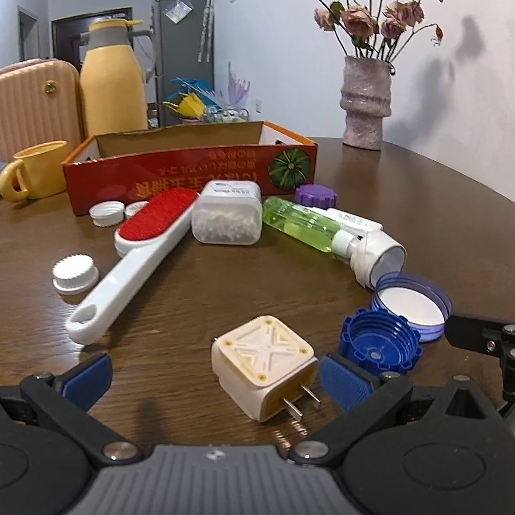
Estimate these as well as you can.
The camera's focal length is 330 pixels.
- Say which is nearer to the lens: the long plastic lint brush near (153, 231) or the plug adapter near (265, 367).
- Of the two, the long plastic lint brush near (153, 231) and the plug adapter near (265, 367), the one nearest the camera is the plug adapter.
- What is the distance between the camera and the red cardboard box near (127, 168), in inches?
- Along the camera's viewing axis, the red cardboard box near (127, 168) is 14.4 inches out.
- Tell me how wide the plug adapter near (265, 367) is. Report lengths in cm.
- A gripper closing on the plug adapter near (265, 367) needs an opening of about 4.9 centimeters.
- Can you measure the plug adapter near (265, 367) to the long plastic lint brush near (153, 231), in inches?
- The straight-line distance between the plug adapter near (265, 367) and the long plastic lint brush near (153, 231) is 6.8 inches.
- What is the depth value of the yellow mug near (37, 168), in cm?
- The yellow mug near (37, 168) appears at a camera distance of 43.6 centimeters.
